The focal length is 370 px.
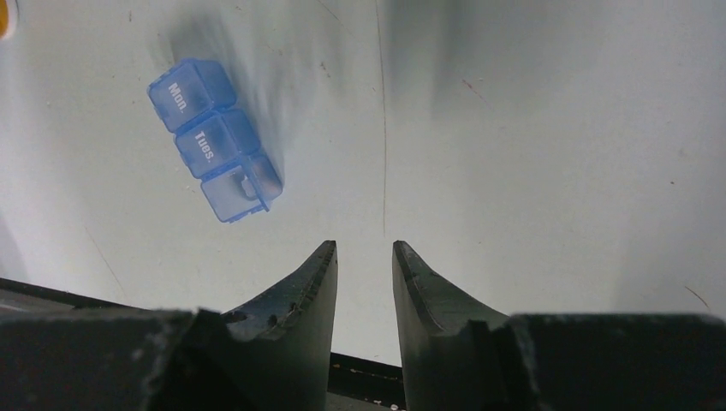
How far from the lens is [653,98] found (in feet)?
0.473

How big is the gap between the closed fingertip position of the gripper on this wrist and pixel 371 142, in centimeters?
6.5

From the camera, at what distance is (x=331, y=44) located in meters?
0.179

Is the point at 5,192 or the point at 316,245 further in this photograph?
the point at 5,192

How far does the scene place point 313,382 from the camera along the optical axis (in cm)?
8.4

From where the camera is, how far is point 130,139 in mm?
248

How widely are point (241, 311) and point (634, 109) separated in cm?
16.4

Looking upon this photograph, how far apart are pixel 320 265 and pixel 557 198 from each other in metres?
0.119

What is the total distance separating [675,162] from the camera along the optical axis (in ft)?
0.489

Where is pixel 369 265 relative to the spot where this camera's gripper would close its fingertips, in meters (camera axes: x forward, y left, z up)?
(0.069, -0.003, -0.018)

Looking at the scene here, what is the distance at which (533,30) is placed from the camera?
149mm

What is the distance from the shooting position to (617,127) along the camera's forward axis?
0.152m

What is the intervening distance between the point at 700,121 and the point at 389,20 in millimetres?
133

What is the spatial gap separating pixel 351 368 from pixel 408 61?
204 millimetres

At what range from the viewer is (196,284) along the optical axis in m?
0.279

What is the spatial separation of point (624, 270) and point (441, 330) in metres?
0.153

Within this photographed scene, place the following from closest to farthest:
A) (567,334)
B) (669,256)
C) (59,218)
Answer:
(567,334)
(669,256)
(59,218)

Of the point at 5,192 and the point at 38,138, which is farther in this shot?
the point at 5,192

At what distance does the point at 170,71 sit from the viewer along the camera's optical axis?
0.190 metres

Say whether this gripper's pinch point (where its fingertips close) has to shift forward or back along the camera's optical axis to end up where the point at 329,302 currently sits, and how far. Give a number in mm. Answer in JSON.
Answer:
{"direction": "back", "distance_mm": 35}

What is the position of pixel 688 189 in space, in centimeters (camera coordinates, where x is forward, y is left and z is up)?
(15.1, -13.4, 0.7)

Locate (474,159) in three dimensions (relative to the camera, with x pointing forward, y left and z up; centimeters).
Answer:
(17.6, -5.2, 2.3)

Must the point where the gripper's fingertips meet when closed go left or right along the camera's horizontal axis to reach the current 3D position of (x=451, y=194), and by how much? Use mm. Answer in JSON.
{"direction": "right", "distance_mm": 44}

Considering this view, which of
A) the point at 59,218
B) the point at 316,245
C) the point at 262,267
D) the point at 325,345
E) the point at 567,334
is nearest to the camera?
the point at 567,334

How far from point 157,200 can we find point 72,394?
262 mm

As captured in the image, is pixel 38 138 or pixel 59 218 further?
pixel 59 218

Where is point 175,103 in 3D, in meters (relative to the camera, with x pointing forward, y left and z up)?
(0.195, 0.102, 0.055)
